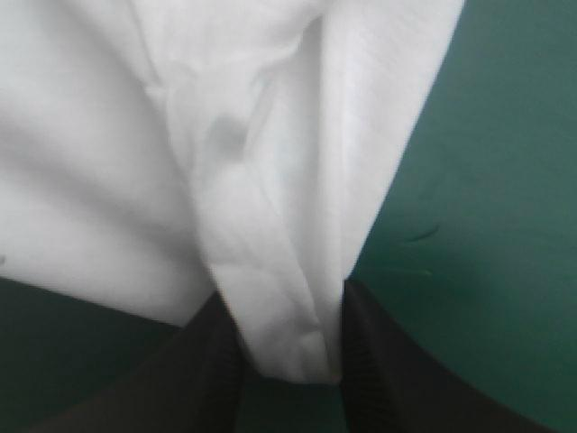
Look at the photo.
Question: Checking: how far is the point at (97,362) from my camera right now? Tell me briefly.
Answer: Close to 12.3 cm.

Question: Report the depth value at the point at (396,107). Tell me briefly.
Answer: It's roughly 10.9 cm from the lens.

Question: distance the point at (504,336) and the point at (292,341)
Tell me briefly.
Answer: Roughly 5.6 cm.

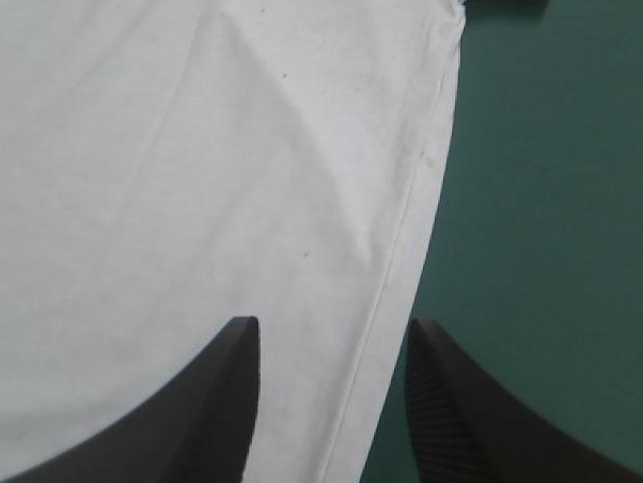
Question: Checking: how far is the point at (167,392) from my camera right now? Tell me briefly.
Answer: Close to 8.7 cm.

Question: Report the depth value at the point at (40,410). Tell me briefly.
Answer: It's roughly 28.8 cm from the lens.

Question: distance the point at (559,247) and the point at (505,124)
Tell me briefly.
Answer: Roughly 7.8 cm.

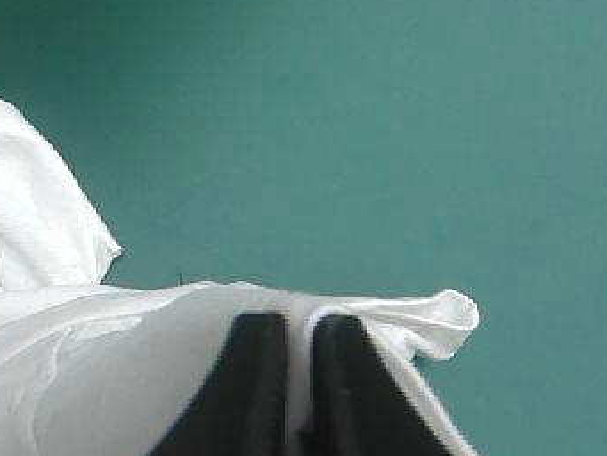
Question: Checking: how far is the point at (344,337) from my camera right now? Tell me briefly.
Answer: Close to 11.1 cm.

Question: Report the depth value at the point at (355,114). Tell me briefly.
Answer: It's roughly 46.7 cm from the lens.

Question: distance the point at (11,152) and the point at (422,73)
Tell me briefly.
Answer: Roughly 22.0 cm.

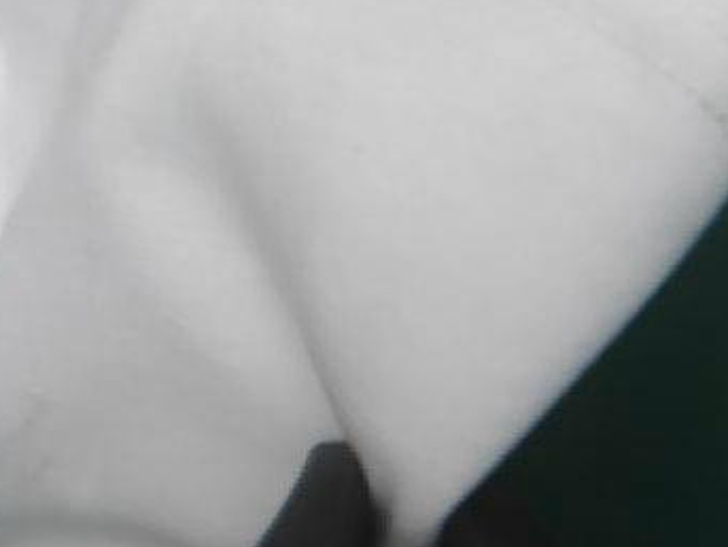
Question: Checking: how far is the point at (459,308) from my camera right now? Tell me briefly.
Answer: Close to 11.5 cm.

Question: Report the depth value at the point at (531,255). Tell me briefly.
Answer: It's roughly 11.3 cm from the lens.

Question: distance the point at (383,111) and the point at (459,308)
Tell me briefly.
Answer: Roughly 2.6 cm.

